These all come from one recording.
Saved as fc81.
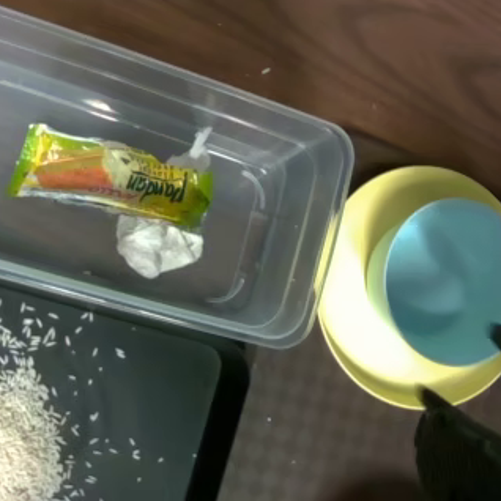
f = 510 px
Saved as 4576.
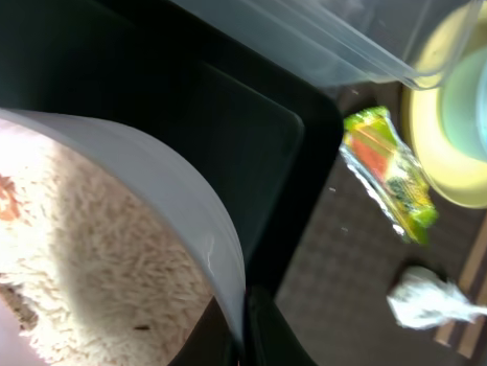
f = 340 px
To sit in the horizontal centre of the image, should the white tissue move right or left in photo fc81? right
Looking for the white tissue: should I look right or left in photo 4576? right
